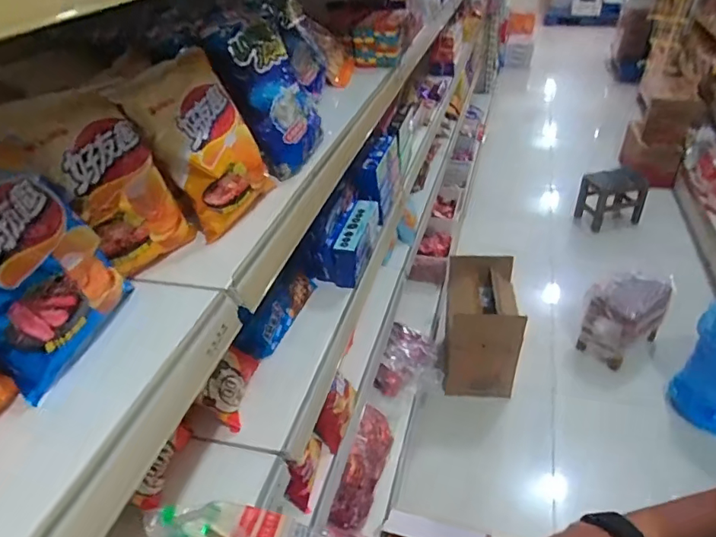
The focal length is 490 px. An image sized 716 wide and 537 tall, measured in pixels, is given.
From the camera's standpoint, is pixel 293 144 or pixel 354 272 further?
pixel 354 272

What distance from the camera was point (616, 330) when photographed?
174.4 cm

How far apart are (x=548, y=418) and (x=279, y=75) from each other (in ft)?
5.69

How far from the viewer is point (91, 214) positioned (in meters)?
0.58

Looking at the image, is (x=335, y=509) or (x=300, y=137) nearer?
(x=300, y=137)

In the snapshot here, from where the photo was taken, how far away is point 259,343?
0.94 meters

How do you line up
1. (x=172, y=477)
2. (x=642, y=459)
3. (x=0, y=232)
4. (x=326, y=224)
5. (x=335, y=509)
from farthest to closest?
(x=642, y=459)
(x=335, y=509)
(x=326, y=224)
(x=172, y=477)
(x=0, y=232)

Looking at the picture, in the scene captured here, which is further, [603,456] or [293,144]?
[603,456]

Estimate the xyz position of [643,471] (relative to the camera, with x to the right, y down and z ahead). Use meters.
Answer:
(1.179, 0.838, 1.929)

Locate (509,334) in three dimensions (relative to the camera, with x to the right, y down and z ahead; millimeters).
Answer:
(515, 224, 1632)

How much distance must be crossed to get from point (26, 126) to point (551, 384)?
1828 millimetres

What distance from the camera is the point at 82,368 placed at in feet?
2.11

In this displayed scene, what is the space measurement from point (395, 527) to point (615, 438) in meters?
1.24

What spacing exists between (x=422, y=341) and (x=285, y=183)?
1.03m

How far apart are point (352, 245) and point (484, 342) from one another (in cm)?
80.4

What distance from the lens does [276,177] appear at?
0.79 m

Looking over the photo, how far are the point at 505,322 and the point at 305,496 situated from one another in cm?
88.3

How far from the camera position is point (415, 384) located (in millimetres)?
1566

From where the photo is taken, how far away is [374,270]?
5.524 feet

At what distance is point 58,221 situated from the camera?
0.50 metres

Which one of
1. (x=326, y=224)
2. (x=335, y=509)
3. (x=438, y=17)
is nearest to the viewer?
(x=326, y=224)

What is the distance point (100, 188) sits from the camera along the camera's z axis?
22.98 inches

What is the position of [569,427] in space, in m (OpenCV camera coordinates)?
(0.866, 0.652, 1.938)
